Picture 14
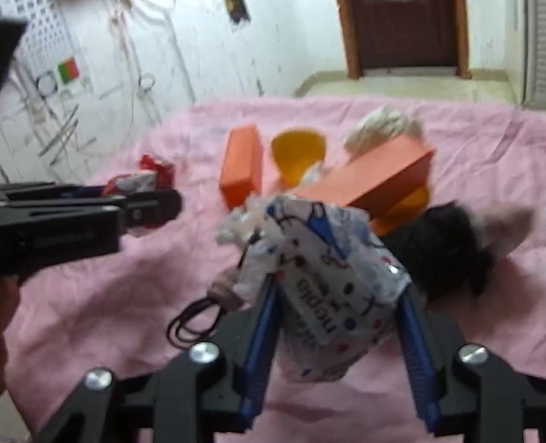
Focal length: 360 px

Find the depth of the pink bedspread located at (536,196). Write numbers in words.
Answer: Eighteen centimetres
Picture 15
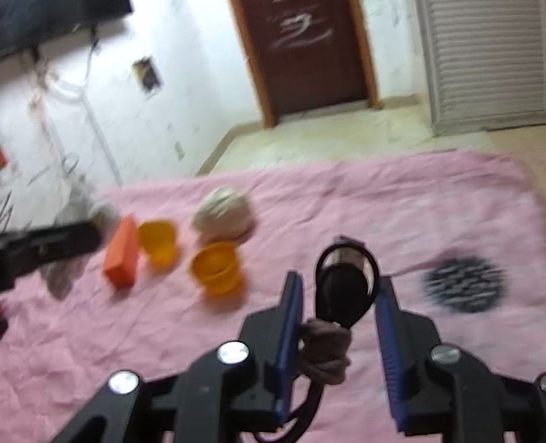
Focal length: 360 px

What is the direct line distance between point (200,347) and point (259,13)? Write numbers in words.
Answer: Two hundred sixty-four centimetres
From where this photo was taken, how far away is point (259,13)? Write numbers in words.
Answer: Two hundred thirty-three centimetres
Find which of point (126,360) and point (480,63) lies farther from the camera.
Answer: Point (480,63)
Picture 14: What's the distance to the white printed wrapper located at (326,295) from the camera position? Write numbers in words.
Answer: Eleven centimetres
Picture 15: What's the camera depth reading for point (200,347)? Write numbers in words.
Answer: Twenty-three centimetres
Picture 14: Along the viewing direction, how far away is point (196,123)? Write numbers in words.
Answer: Forty-one centimetres
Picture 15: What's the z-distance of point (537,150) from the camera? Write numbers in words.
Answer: One hundred fifty-one centimetres
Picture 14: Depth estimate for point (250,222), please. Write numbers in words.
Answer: Twenty centimetres
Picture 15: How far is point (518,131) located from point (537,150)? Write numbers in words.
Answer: Twenty-six centimetres
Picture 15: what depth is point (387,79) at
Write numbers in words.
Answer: Two hundred thirty-eight centimetres
